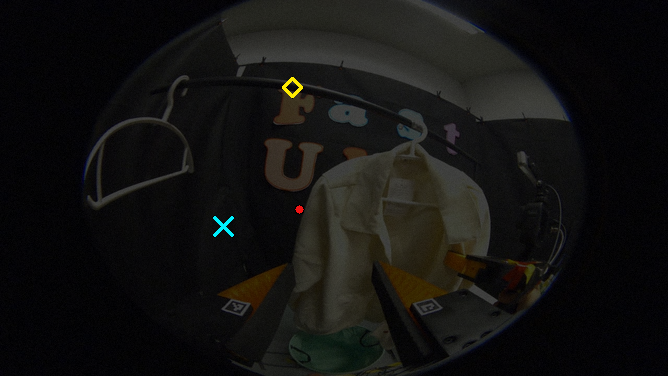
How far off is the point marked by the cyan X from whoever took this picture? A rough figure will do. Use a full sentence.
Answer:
Looking through the camera, the point marked by the cyan X is about 75 cm away.
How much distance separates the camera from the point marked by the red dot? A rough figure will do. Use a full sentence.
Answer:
Measured from the camera, the point marked by the red dot is 89 cm away.
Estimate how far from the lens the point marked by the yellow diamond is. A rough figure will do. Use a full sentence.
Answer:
Looking through the camera, the point marked by the yellow diamond is about 19 cm away.
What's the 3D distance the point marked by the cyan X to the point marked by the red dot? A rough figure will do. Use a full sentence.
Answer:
The point marked by the cyan X and the point marked by the red dot are 45 cm apart.
